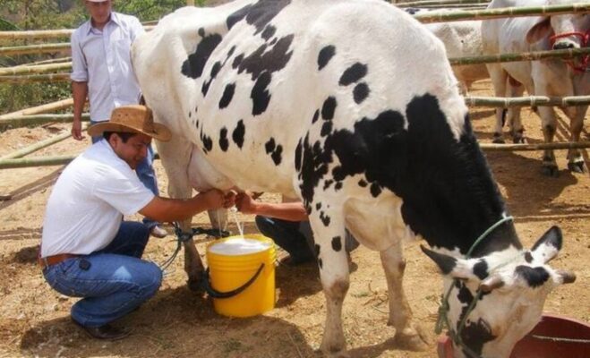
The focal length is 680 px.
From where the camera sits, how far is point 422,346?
154 inches

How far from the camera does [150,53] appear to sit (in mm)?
4949

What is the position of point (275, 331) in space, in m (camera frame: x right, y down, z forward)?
(-0.12, 0.95, 4.20)

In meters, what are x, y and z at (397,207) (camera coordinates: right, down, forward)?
(0.52, 0.14, 3.45)

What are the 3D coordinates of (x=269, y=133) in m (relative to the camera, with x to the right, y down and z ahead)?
(-0.15, -0.26, 3.91)

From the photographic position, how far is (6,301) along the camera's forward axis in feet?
15.8

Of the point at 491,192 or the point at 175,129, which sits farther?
the point at 175,129

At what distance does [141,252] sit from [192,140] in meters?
0.87

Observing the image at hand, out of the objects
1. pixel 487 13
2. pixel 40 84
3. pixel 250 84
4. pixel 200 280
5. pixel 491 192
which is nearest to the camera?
pixel 491 192

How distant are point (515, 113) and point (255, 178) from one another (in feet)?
17.3

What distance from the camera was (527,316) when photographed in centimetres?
282

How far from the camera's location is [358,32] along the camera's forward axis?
3.57 meters

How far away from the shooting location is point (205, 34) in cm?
465

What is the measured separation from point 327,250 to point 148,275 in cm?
125

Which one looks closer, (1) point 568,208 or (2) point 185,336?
(2) point 185,336

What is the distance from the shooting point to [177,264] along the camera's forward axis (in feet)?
17.8

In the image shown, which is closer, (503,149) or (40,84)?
(503,149)

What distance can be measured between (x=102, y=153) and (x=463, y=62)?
3.61 metres

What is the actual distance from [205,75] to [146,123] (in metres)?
0.55

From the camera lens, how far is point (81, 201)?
13.3ft

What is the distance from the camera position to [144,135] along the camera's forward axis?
13.8 feet

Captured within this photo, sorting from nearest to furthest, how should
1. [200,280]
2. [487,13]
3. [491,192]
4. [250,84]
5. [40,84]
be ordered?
[491,192] → [250,84] → [200,280] → [487,13] → [40,84]

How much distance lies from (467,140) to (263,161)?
1335 millimetres
